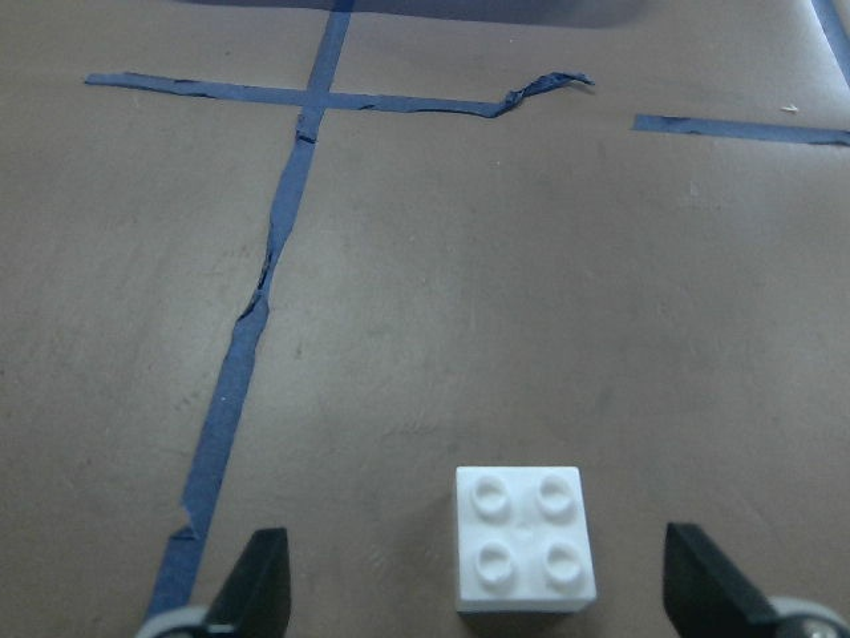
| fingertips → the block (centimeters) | 1.6 |
